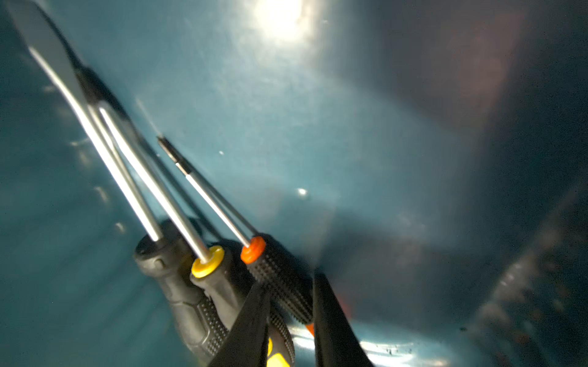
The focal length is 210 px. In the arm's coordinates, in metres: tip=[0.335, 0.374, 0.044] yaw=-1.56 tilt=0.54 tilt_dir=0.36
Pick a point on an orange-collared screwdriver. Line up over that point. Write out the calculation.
Orange-collared screwdriver: pixel (253, 249)
Where the gripper would land: (300, 297)
Gap right in the picture ≈ -0.019 m
Gap up in the picture ≈ 0.022 m
Picture right, in the arm's axes = (cos(yaw), sin(yaw)) = (cos(-1.56), sin(-1.56)) = (0.011, -1.000)
Picture up, in the arm's axes = (-sin(yaw), cos(yaw)) = (1.000, 0.011)
Move = gap right × picture right + gap up × picture up = -0.019 × (0.011, -1.000) + 0.022 × (1.000, 0.011) = (0.022, 0.019) m
Goal = tip + move = (0.335, 0.374) + (0.022, 0.019) = (0.357, 0.393) m
Distance to move = √(0.022² + 0.019²) = 0.029 m
Lined up before the move (within 0.02 m)? 0.029 ≥ 0.02, so no
